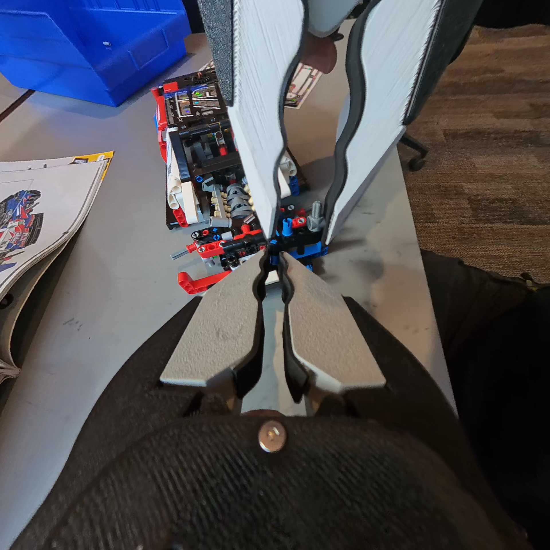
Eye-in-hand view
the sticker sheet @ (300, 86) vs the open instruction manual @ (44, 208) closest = The open instruction manual.
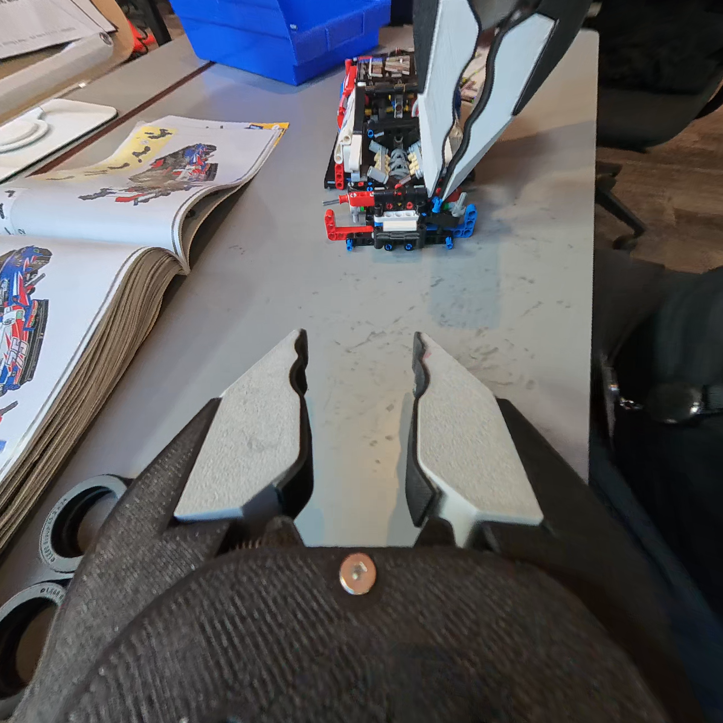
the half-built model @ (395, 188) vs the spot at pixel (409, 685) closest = The spot at pixel (409, 685).
